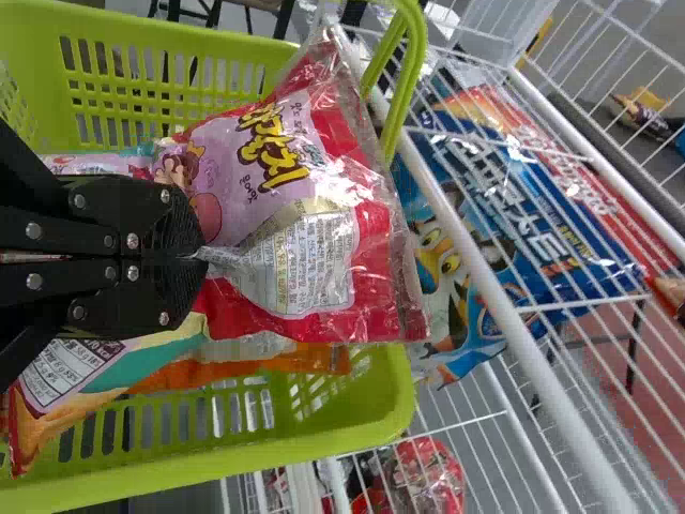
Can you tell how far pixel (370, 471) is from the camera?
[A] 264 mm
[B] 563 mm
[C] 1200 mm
B
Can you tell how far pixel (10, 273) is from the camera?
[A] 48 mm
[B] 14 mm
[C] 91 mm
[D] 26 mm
C
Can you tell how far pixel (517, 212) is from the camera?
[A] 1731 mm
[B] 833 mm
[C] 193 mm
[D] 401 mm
D
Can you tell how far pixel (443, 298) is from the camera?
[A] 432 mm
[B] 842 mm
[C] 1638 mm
A
